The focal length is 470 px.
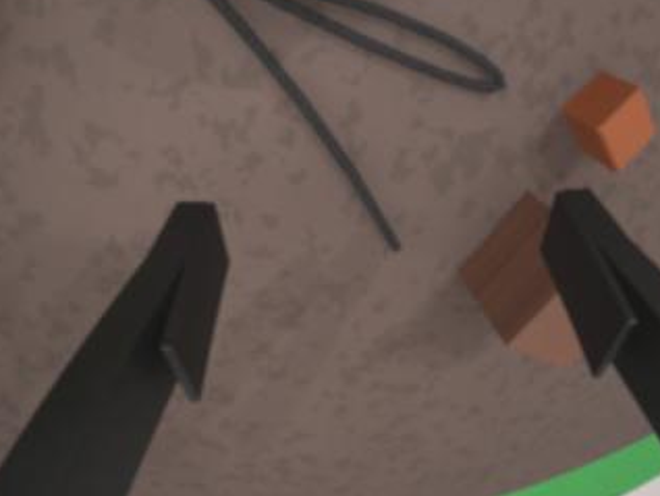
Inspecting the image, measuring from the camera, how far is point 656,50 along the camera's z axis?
0.175 metres

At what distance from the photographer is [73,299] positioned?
0.627ft

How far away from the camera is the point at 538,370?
29.4cm

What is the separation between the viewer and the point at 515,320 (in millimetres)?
182

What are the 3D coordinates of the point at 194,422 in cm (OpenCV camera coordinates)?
(-7.7, 10.2, 25.3)

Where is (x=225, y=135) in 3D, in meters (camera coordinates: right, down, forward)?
(-0.038, -0.039, 0.163)

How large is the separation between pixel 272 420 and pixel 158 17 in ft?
0.714

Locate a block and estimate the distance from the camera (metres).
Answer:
[521, 287], 0.186 metres

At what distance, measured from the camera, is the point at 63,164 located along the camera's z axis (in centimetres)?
15.6

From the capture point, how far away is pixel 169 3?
132 mm

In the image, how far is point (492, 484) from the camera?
1.311 feet

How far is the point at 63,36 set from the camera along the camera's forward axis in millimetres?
130
